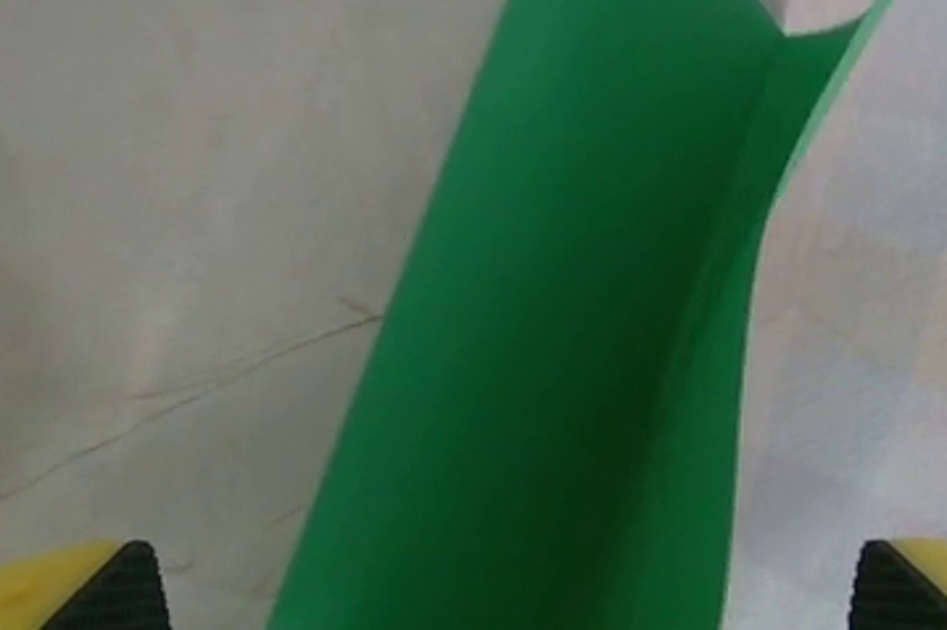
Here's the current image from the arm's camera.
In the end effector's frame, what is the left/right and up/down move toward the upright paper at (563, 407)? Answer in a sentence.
The alignment correction needed for the upright paper at (563, 407) in gripper coordinates is 0.5 inches right and 1.8 inches down.

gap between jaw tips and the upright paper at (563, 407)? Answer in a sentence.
The upright paper at (563, 407) lies roughly 3.9 inches from the fingertips.

